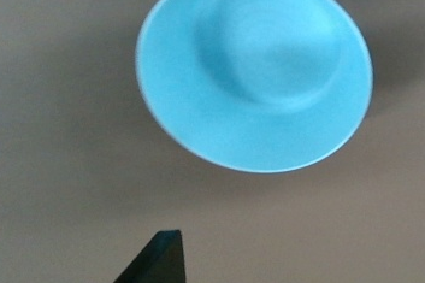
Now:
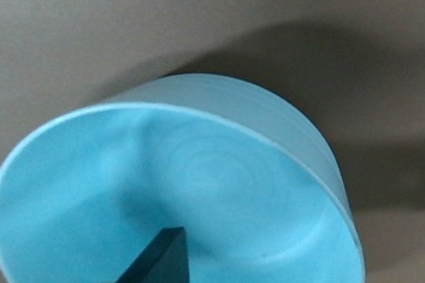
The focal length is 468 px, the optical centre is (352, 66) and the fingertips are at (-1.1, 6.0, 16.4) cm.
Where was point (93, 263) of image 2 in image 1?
[185, 95]
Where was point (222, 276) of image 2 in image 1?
[262, 116]
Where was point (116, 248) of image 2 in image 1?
[197, 88]
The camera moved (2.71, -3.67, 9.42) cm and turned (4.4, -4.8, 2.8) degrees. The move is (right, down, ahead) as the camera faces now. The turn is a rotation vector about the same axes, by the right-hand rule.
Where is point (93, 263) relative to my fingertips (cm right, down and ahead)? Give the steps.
Same point in image 1: (185, 95)
Lens distortion: small
Without the rotation = (185, 95) rotated by (-4.4, 4.8, -2.8) degrees = (229, 137)
Parallax in x = 229 - 93 = 136 px
Pixels from centre = 229 - 352 = -123 px
Depth = (focal length · move right - pixels from centre · move ahead) / parallax = (468 · 2.71 - (-123) · 9.42) / 136 = (1268.28 - (-1158.66)) / 136 = 2426.94 / 136 = 17.8 cm
Right of the camera = (x - centre x) · depth / focal length = (93 - 352) · 17.8 / 468 = -9.9 cm
Down from the camera = (y - centre y) · depth / focal length = (263 - 66) · 17.8 / 468 = 7.5 cm
Offset = (right, down, depth) - fingertips = (-9.9, 7.5, 17.8) - (-1.1, 6.0, 16.4) = (-8.8, 1.5, 1.4) cm
Would closing now pinch that exact spot? no
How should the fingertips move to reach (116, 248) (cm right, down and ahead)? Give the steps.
Same point in image 1: (197, 88)
Lens distortion: small
Without the rotation = (197, 88) rotated by (-4.4, 4.8, -2.8) degrees = (241, 130)
Parallax in x = 241 - 116 = 125 px
Pixels from centre = 241 - 352 = -111 px
Depth = (focal length · move right - pixels from centre · move ahead) / parallax = (468 · 2.71 - (-111) · 9.42) / 125 = (1268.28 - (-1045.62)) / 125 = 2313.9 / 125 = 18.5 cm
Right of the camera = (x - centre x) · depth / focal length = (116 - 352) · 18.5 / 468 = -9.3 cm
Down from the camera = (y - centre y) · depth / focal length = (248 - 66) · 18.5 / 468 = 7.2 cm
Offset = (right, down, depth) - fingertips = (-9.3, 7.2, 18.5) - (-1.1, 6.0, 16.4) = (-8.2, 1.2, 2.1) cm
Would closing now pinch that exact spot? no
